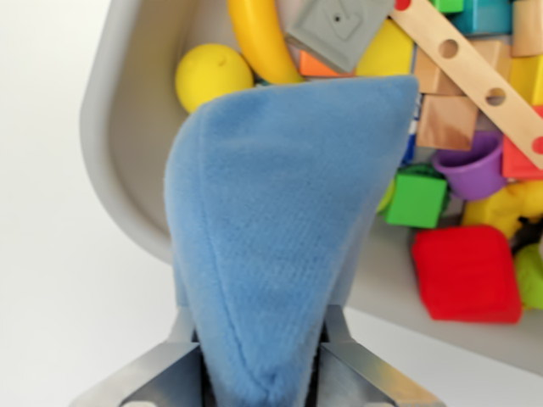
Query: Looking at this photo, is the point at (410, 337) or the point at (469, 314) farther from where the picture was taken?
Result: the point at (410, 337)
Query: How far from the camera would you say the point at (146, 43) is? Measure in meters.
Result: 0.295 metres
Query: How far is the point at (146, 43) located from the point at (267, 46)? Measure in meters.
Result: 0.095 metres
Query: Depth of the point at (529, 86) from the viewer? Measure in meters.
Result: 0.354 metres
Query: The point at (267, 46): less than 0.2 metres from camera? (Y/N)
Result: N
Query: Answer this for the image: the point at (373, 68) closer to the camera than the point at (131, 247)? (Y/N)
Result: Y
